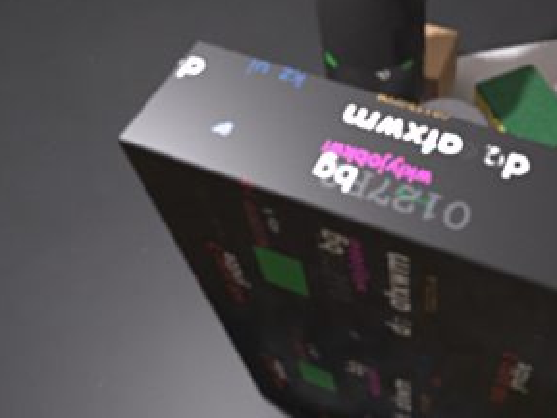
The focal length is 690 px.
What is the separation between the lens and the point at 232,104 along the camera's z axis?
262 mm

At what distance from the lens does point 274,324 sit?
35.9 centimetres

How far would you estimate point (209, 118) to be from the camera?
10.24 inches

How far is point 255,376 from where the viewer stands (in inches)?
18.47

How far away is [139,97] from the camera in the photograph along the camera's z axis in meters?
0.687

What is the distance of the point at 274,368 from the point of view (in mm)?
431

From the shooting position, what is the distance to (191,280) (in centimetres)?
57.2

